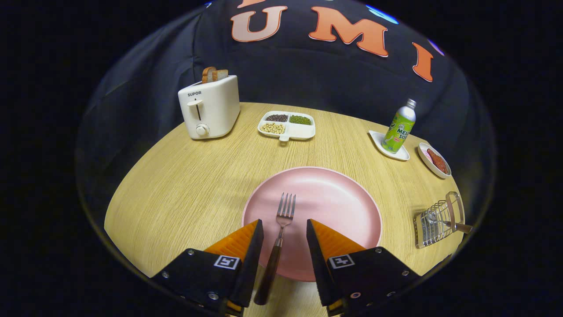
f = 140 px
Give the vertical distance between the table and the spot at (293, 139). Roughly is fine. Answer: approx. 0.00 metres
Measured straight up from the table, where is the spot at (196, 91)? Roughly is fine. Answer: approx. 0.16 metres
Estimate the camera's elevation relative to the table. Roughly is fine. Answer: approx. 0.20 metres
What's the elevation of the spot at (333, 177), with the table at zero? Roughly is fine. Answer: approx. 0.02 metres
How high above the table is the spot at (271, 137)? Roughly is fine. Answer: approx. 0.00 metres
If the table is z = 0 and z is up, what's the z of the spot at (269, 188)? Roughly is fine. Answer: approx. 0.02 metres
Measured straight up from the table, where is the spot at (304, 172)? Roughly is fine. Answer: approx. 0.02 metres
